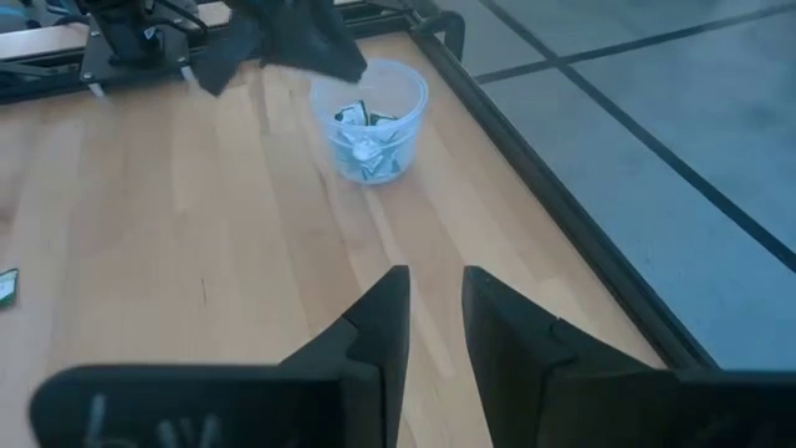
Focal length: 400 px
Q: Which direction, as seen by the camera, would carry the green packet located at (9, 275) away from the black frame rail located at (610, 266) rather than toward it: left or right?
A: left
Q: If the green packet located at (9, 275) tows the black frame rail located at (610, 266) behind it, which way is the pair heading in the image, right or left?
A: left
